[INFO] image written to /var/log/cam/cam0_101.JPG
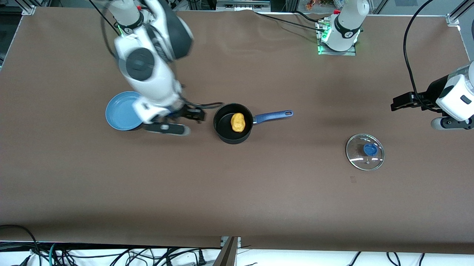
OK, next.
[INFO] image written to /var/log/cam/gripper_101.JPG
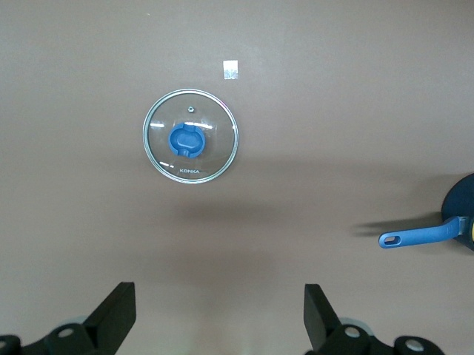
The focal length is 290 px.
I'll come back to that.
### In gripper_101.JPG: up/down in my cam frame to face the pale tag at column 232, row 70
up

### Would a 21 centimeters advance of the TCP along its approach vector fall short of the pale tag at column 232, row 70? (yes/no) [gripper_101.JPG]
yes

